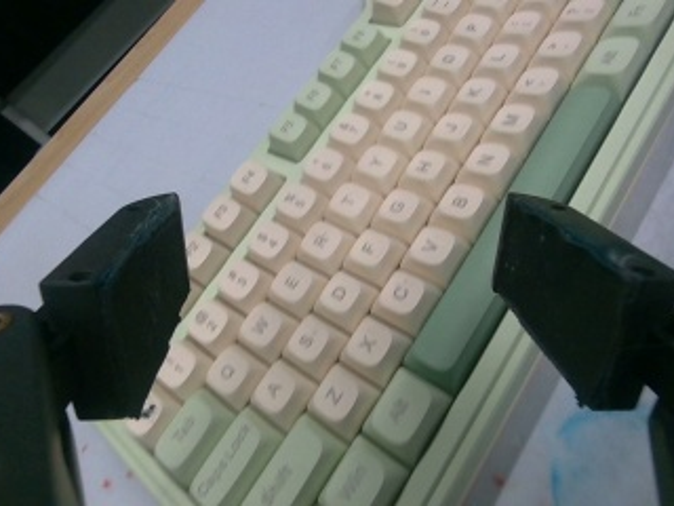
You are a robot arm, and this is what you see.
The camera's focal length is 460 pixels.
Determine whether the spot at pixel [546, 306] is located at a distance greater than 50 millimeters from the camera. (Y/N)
Y
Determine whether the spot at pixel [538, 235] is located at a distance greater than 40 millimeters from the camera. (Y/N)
Y
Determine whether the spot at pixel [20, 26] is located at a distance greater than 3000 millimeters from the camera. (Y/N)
N
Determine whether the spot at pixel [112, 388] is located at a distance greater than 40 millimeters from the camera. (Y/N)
Y
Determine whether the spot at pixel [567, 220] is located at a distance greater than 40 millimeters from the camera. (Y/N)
Y
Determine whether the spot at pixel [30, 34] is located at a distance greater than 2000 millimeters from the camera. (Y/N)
N
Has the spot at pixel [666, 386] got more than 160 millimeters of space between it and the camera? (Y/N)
N
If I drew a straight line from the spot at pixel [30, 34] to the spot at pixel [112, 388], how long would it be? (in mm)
1617 millimeters
